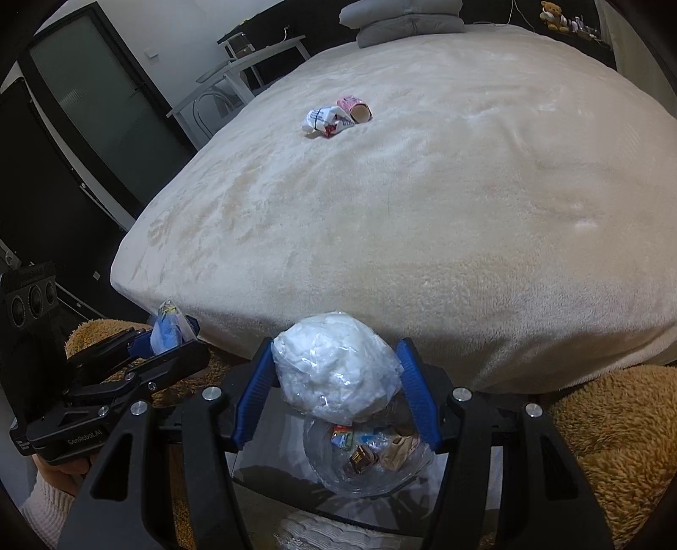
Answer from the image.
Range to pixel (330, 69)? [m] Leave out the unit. 0.687
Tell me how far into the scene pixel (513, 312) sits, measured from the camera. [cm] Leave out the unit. 13.8
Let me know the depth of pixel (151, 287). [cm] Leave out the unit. 32.5
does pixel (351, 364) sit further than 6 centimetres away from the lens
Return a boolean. true
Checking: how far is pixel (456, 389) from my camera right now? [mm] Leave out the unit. 73
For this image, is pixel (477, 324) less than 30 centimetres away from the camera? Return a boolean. true
